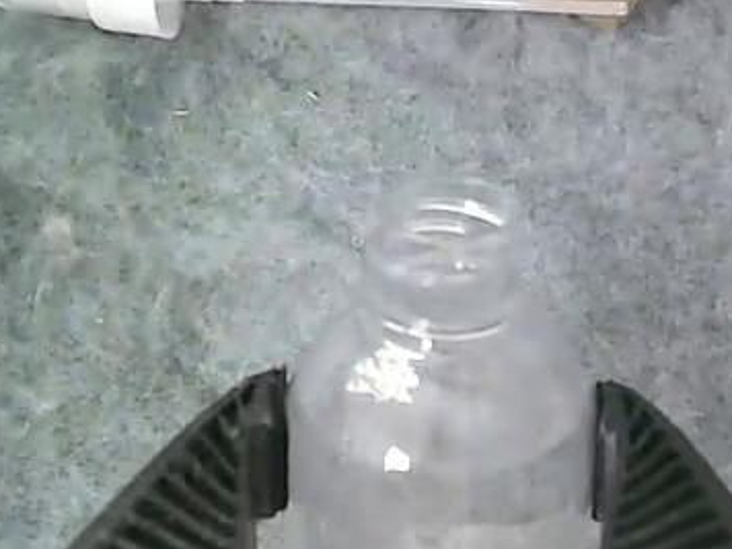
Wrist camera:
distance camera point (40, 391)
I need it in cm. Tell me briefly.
Measured from the camera, point (40, 391) is 23.4 centimeters away.
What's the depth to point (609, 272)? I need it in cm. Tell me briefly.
The range from the camera to point (609, 272) is 22.9 centimeters.
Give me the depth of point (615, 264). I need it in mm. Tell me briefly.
Looking through the camera, point (615, 264) is about 229 millimeters away.
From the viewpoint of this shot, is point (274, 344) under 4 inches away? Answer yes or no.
no
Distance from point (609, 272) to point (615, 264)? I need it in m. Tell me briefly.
Going straight from point (615, 264) to point (609, 272) covers 0.003 meters.
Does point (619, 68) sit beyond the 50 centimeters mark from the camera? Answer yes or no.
no
